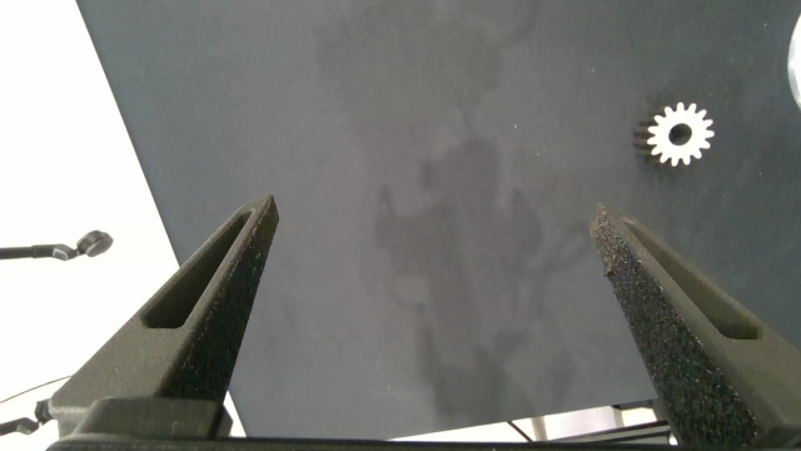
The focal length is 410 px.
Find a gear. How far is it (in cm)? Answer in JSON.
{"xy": [673, 135], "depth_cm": 29.2}
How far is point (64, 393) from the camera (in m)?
0.063
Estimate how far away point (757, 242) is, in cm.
31.2
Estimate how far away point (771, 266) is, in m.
0.314
